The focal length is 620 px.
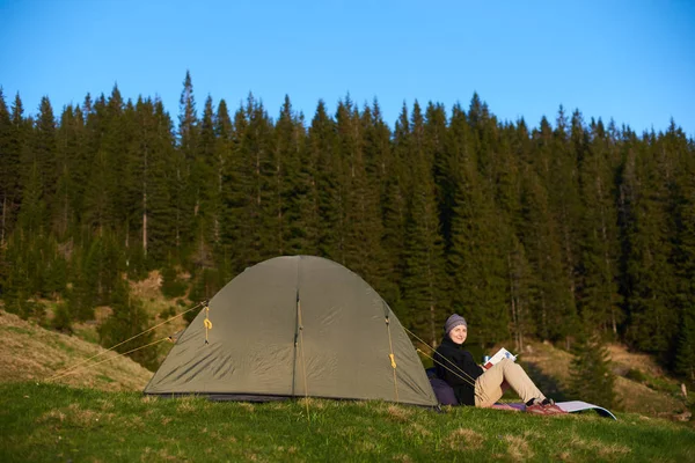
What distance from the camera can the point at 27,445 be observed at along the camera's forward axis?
22.4 feet

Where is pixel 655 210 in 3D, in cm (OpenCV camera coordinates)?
(3717, -259, 7438)

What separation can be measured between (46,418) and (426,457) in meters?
4.74

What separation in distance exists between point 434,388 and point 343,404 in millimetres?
1882

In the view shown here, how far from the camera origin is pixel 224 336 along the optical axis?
11.5 m

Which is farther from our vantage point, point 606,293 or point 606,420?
point 606,293

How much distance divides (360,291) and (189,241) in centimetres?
6658

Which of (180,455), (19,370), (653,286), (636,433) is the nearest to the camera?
(180,455)

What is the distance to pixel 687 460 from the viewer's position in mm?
7715

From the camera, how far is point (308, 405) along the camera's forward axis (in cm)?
955

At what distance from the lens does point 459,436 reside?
306 inches

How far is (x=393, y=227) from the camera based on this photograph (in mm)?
69000

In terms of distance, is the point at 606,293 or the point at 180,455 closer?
the point at 180,455

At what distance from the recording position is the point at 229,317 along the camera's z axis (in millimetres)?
11656

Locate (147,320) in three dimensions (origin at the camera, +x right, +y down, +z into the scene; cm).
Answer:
(-1563, 693, 4812)

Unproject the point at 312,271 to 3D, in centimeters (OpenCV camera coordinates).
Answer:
(-68, 77, 1188)

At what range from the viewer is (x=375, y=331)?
11.3 meters

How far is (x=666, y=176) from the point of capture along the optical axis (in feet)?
261

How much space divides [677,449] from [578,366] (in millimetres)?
40406

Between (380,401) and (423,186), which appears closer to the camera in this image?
(380,401)

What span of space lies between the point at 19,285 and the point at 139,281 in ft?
54.9

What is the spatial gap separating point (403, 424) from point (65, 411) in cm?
449

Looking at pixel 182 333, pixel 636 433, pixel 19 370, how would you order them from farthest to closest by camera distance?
pixel 19 370 → pixel 182 333 → pixel 636 433
